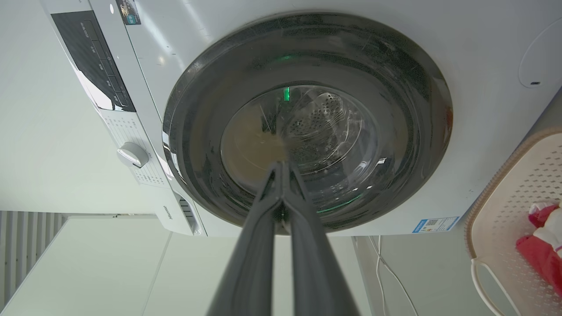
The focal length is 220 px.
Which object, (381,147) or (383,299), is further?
(383,299)

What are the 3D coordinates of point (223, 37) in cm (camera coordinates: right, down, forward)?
(-7.4, -15.8, 29.2)

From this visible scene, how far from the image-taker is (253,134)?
1.413 feet

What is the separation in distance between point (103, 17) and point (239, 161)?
0.317 metres

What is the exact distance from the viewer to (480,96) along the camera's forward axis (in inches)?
14.25

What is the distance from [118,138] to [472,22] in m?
0.639

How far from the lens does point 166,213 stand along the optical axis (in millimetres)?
544

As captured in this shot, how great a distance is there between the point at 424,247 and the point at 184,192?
834 mm

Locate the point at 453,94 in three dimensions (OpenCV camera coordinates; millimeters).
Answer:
(295, -102, 358)

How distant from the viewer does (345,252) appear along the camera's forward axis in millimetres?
1409

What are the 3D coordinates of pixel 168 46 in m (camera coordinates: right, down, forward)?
(-0.163, -0.161, 0.320)

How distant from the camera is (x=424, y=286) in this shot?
30.63 inches

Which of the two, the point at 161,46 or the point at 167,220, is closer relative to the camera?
the point at 161,46

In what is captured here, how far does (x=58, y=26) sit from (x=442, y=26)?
58.8 centimetres

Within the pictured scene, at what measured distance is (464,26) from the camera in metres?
0.297

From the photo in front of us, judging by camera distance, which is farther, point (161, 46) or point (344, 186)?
point (344, 186)

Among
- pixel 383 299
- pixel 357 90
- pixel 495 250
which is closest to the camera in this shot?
pixel 357 90

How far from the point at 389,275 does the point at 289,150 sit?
966 mm

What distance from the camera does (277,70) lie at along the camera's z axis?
0.298m

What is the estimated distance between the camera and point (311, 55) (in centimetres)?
28.5

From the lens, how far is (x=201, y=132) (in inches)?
14.27

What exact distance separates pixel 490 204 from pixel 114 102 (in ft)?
2.360

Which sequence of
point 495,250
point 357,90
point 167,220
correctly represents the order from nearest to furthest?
point 357,90
point 495,250
point 167,220
